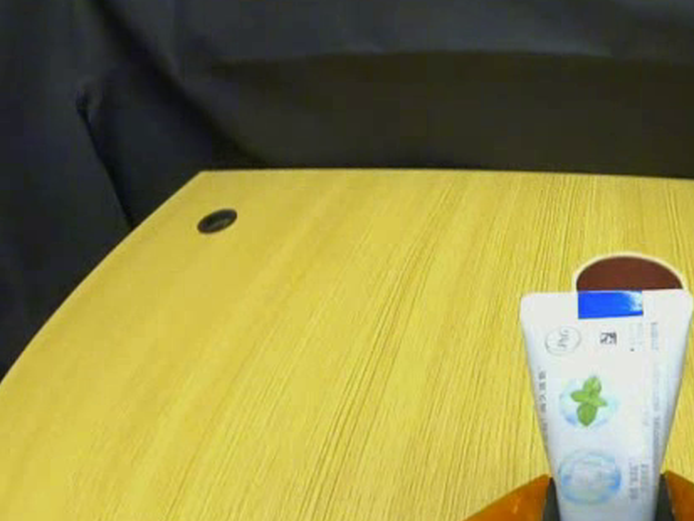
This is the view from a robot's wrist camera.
the wooden desktop at (262, 409)/the spot at pixel (313, 147) closer to camera	The wooden desktop at (262, 409)
the spot at pixel (335, 439)/the white toothpaste tube at (602, 392) closer to camera	The white toothpaste tube at (602, 392)
the spot at pixel (336, 41)/the spot at pixel (204, 150) closer to camera	The spot at pixel (336, 41)
the spot at pixel (214, 313)/the spot at pixel (389, 21) closer to camera	The spot at pixel (214, 313)
depth to the spot at pixel (563, 417)	10.8 cm
